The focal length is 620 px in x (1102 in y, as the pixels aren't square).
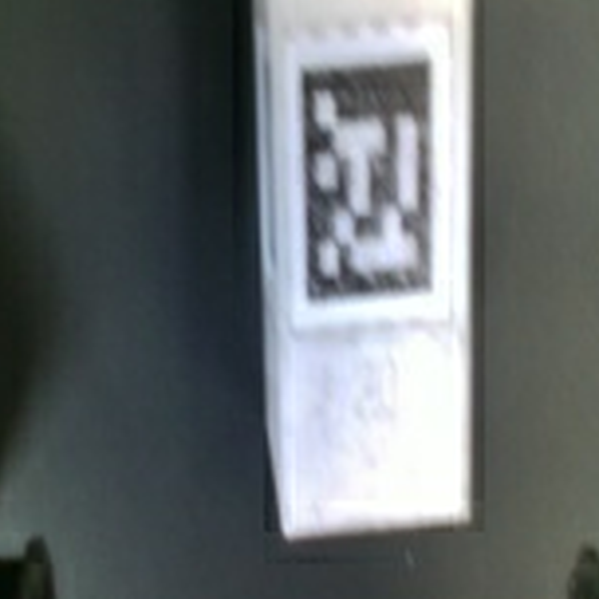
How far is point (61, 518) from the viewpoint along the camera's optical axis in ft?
0.406

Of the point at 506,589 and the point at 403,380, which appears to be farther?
the point at 506,589

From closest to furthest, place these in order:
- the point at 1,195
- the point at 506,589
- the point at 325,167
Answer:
the point at 325,167, the point at 1,195, the point at 506,589

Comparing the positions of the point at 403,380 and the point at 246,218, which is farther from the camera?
the point at 246,218

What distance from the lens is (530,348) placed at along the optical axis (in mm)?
134

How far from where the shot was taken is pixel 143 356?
123mm

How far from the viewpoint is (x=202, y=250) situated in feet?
0.401

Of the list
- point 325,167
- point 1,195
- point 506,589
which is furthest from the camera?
point 506,589

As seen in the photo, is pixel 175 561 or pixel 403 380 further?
pixel 175 561

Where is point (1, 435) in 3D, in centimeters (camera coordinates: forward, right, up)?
(12.0, -5.8, -1.5)

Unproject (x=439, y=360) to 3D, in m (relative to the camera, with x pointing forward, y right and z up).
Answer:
(0.100, 0.022, -0.005)

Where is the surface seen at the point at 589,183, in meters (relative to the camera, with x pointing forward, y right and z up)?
(0.132, 0.060, 0.014)

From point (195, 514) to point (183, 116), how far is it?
4.5cm

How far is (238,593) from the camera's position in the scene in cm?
13.0

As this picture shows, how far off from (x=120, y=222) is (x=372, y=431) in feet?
0.178

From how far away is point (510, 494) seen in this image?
0.448 feet

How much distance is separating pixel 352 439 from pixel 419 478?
1.2 cm

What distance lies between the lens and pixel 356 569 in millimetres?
134

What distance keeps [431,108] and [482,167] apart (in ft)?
0.119

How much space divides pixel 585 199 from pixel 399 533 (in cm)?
5.5

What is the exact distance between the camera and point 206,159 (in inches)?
4.74

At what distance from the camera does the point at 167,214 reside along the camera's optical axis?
12.0cm

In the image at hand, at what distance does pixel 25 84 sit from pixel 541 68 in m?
0.101
